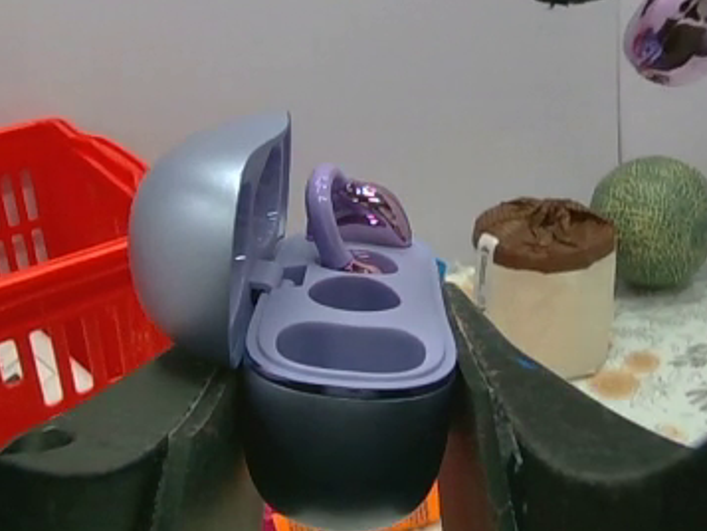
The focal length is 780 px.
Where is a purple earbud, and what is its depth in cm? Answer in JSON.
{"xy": [347, 212], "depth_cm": 13.1}
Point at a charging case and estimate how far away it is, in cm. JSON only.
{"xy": [214, 238], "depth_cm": 8.8}
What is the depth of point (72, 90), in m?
0.622
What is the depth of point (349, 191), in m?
0.132
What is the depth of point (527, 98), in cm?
84.5
